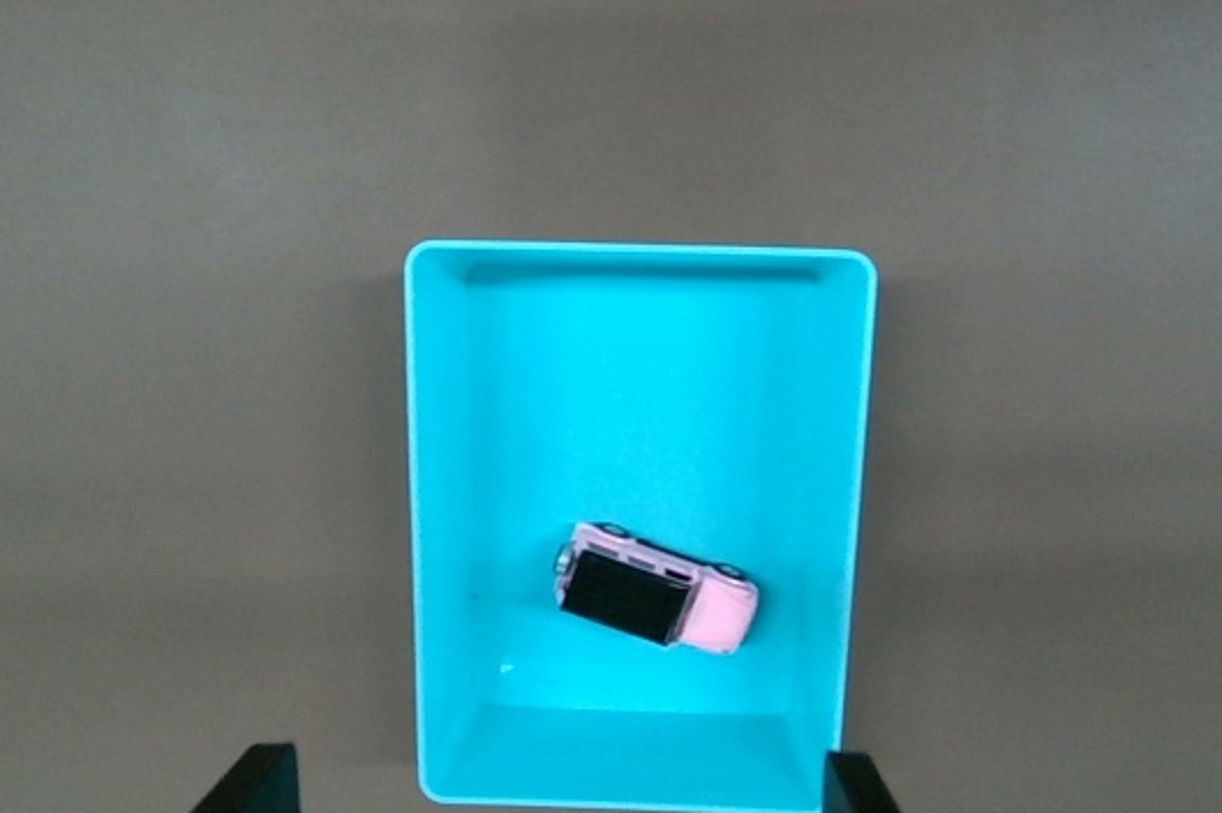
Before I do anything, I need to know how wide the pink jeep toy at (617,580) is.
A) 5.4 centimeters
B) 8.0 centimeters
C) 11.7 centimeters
A
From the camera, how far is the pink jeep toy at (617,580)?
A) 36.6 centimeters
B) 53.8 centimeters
B
